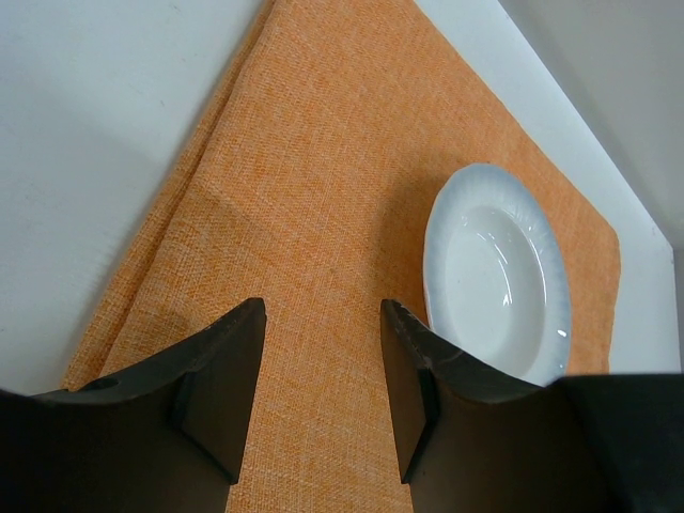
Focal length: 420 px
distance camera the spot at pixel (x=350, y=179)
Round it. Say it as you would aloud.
twenty-six centimetres

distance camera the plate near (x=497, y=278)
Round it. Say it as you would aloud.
thirty-three centimetres

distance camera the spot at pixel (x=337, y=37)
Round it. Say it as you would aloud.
twenty-six centimetres

